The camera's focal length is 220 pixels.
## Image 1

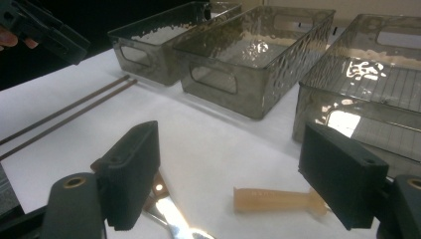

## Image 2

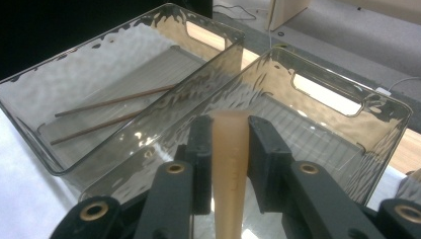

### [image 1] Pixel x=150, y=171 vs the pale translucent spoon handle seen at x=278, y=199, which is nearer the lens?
pixel x=150, y=171

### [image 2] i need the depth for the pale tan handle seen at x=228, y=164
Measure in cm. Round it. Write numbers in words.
eight centimetres

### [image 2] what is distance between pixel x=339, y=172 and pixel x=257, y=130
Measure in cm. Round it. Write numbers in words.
twenty-two centimetres

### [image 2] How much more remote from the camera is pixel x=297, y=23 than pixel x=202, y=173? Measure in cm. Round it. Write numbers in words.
one hundred seventy-one centimetres

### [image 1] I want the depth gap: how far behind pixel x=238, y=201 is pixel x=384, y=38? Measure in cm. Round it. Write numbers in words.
sixteen centimetres

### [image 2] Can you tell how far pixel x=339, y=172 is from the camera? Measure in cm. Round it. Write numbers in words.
twenty-four centimetres

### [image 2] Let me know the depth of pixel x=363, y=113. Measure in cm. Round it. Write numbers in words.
twenty-four centimetres

